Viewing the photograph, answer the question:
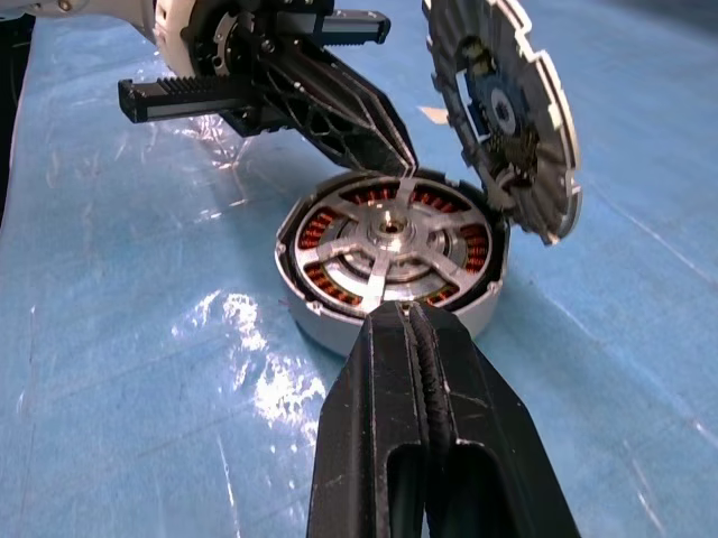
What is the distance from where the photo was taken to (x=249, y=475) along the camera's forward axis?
155mm

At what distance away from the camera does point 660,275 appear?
205 millimetres

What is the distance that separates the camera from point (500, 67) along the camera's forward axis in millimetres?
124

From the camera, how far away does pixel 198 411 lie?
0.564ft

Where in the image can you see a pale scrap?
[432,113]

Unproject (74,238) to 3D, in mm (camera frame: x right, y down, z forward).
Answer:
(-155, -19, 244)

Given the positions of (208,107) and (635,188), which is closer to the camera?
(208,107)

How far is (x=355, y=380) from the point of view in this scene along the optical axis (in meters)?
0.071

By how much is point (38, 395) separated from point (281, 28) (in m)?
0.175

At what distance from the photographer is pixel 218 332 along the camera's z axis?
19.7 centimetres

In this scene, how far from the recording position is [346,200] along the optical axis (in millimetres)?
198

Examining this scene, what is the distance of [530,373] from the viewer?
0.175 meters

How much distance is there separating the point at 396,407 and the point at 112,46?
531mm

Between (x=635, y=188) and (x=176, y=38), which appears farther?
(x=635, y=188)

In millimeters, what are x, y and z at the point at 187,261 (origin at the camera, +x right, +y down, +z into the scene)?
(-86, -6, 229)

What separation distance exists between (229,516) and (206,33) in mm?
178
